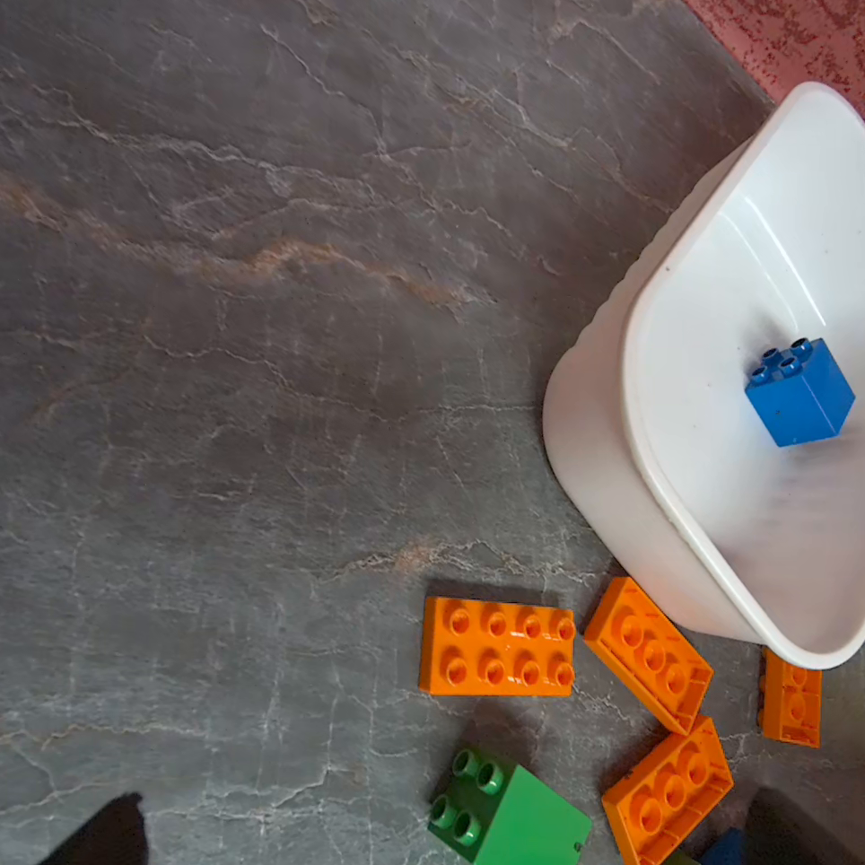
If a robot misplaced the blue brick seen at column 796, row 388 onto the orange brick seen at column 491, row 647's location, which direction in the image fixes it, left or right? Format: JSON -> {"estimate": "right"}
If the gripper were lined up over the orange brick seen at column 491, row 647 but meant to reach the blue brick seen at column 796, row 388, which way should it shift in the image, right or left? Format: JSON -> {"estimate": "right"}
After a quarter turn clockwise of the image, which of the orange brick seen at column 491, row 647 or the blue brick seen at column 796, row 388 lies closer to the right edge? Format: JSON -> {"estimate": "the blue brick"}
